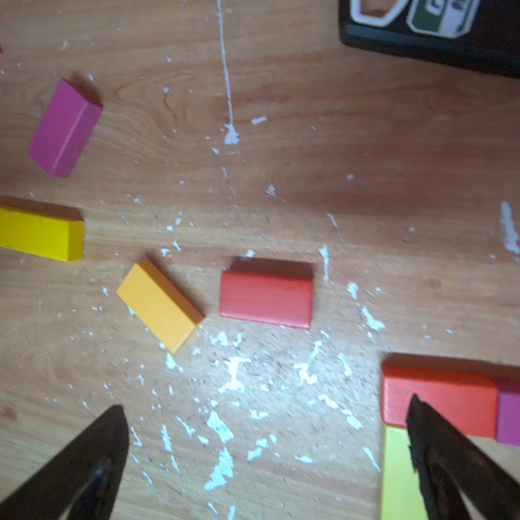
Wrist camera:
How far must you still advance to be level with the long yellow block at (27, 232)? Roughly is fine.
That'd be 149 mm.
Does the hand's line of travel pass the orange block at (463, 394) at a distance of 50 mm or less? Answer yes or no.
no
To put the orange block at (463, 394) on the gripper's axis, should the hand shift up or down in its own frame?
You'd move down.
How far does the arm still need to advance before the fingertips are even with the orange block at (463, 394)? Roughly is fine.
52 mm along the approach axis.
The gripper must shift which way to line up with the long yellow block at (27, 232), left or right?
Left, judging by the image.
